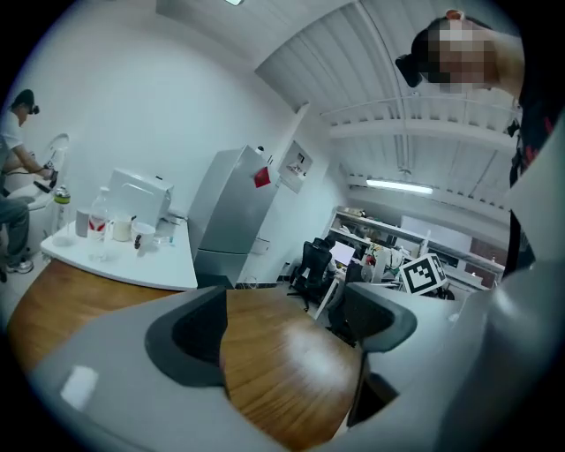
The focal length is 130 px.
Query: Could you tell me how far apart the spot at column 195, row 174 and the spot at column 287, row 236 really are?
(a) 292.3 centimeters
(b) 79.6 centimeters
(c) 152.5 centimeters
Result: (c)
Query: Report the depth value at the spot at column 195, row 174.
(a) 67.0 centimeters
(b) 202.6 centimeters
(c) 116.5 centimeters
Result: (c)
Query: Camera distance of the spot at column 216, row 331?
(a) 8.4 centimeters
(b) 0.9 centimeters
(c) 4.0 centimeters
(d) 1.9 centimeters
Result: (a)
